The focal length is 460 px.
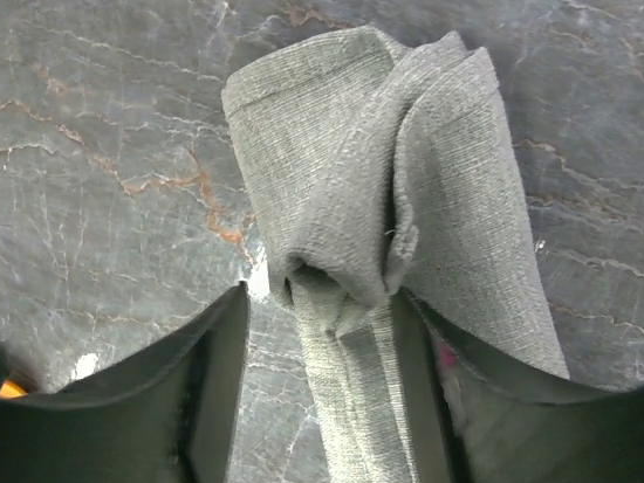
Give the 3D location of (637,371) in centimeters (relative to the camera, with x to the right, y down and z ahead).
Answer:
(10.0, 4.1, 14.3)

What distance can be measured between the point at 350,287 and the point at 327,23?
8.7 cm

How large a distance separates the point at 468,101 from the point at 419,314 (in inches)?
2.22

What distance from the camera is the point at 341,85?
126 millimetres

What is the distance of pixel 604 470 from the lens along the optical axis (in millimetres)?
44

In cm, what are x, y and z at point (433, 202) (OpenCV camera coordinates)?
(3.1, -1.1, 12.5)

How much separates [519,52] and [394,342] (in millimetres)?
95

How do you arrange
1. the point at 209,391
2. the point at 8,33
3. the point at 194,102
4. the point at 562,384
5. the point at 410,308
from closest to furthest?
the point at 562,384
the point at 209,391
the point at 410,308
the point at 194,102
the point at 8,33

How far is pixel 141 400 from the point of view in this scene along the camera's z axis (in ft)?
0.218

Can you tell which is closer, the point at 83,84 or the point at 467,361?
the point at 467,361

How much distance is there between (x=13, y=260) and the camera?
22.4 cm

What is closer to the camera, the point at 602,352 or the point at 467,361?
the point at 467,361

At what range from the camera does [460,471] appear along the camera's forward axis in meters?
0.079

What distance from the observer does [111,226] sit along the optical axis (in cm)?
19.8

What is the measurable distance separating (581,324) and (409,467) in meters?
0.073

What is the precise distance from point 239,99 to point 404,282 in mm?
73

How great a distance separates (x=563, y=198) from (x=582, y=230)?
1.2cm

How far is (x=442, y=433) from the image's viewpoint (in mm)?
91

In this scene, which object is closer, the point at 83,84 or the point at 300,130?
the point at 300,130

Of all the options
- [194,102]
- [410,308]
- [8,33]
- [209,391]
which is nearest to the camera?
[209,391]

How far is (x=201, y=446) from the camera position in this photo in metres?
0.096

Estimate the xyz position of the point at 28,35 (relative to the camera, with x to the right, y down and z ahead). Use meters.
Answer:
(-0.122, -0.086, 0.189)

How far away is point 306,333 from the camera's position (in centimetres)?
15.3
